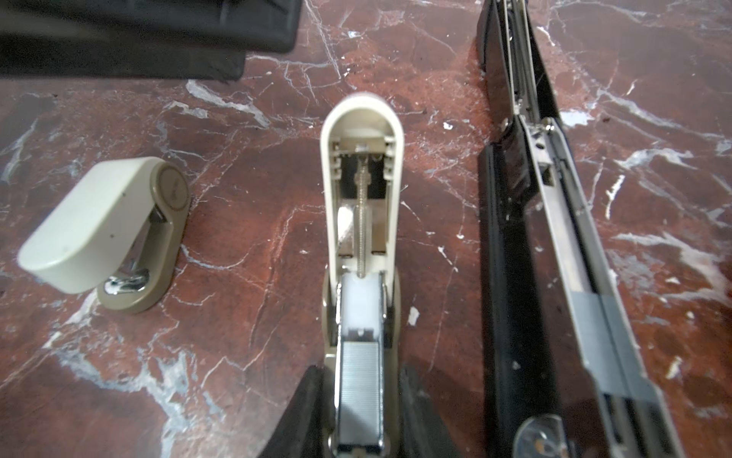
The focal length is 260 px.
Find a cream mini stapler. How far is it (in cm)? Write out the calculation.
Position in the image: (105, 244)
Edge pixels: (86, 289), (133, 158)
Span in pixels = √((133 − 86)² + (289 − 158)²) = 139 px
Actual span ≈ 5.4 cm
Distance from the camera = focal length × actual span ÷ span in pixels = 260 × 5.4 ÷ 139 = 10.1 cm
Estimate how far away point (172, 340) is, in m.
0.109
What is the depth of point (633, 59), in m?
0.185
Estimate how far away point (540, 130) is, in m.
0.118
